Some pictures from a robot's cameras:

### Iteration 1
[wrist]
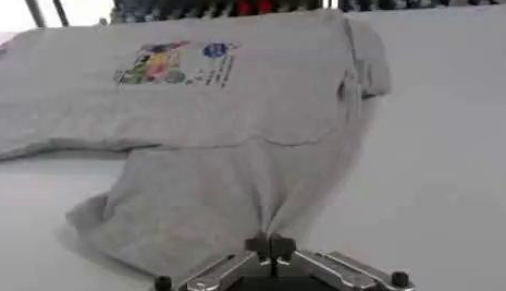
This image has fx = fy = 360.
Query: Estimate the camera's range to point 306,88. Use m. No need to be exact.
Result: 0.40
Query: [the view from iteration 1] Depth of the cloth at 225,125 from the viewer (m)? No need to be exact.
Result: 0.36
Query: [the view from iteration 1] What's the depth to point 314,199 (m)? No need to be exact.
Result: 0.26

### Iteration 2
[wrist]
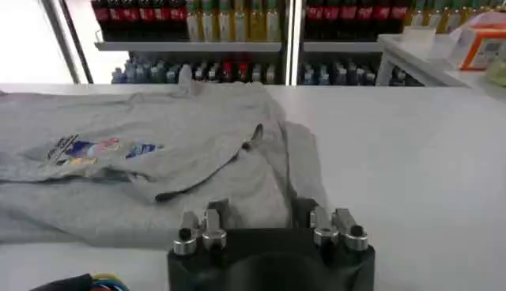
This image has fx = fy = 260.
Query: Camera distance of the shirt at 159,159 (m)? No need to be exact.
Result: 0.31

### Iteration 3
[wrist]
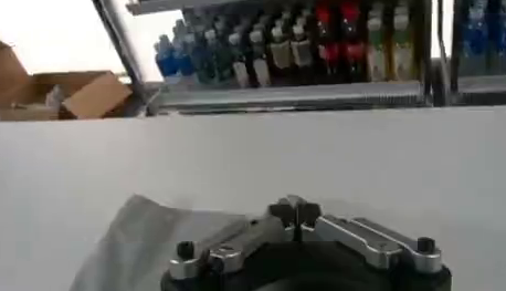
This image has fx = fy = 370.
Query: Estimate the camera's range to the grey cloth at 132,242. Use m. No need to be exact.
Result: 0.25
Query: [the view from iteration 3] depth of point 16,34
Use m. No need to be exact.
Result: 2.42
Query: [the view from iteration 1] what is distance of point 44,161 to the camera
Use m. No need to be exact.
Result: 0.34

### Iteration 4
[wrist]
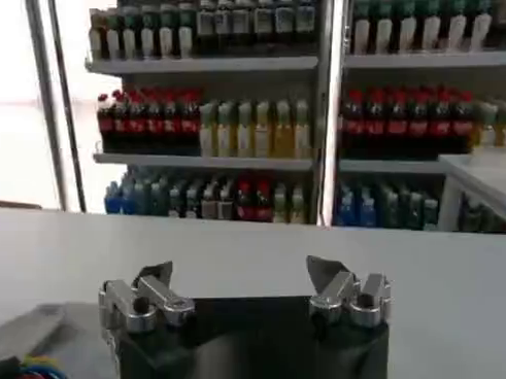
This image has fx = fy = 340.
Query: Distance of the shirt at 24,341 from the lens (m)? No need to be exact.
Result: 0.30
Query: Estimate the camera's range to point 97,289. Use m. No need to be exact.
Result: 0.39
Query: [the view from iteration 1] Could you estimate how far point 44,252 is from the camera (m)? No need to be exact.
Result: 0.25
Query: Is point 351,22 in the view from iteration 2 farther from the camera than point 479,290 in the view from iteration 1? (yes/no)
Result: yes
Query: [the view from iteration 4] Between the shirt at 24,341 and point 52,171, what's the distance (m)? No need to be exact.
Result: 2.14
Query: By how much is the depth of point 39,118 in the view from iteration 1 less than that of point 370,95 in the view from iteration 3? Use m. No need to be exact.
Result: 0.61
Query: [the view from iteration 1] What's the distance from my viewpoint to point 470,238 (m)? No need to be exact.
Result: 0.22
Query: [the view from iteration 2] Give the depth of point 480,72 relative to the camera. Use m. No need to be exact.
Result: 0.61
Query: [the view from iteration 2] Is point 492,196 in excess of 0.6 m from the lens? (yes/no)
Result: no
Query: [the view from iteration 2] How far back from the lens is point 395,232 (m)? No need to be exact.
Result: 0.23
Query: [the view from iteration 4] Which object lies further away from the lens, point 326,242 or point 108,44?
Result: point 108,44
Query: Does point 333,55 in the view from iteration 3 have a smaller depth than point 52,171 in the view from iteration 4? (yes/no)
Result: yes
